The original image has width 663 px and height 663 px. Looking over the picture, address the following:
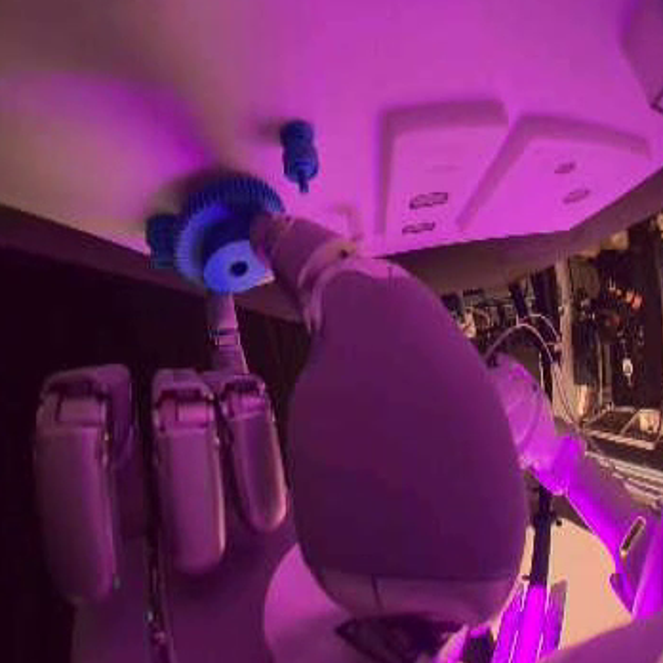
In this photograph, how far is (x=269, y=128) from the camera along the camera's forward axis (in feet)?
0.277

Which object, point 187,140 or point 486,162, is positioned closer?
point 187,140

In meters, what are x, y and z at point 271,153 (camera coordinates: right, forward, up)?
(-0.024, 0.097, 0.061)

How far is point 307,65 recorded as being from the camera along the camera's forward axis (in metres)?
0.063

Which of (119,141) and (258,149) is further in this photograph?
(258,149)

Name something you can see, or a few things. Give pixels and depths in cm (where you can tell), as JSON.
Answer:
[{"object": "small blue peg", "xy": [296, 151], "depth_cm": 8.6}, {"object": "gear", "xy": [220, 239]}]

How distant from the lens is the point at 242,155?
3.69 inches

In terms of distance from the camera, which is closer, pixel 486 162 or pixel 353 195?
pixel 486 162

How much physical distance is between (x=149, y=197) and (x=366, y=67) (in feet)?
0.342

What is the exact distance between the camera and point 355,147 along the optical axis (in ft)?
0.344

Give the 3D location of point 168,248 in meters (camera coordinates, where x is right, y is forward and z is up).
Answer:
(-0.086, 0.116, 0.037)

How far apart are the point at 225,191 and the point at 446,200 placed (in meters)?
0.128

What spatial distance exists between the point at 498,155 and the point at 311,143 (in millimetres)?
95

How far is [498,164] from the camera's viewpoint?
0.112 meters

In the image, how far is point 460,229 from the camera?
202 millimetres

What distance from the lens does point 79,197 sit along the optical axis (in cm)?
7.2

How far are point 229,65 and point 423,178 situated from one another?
0.327ft

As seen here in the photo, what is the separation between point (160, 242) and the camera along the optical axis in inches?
4.47
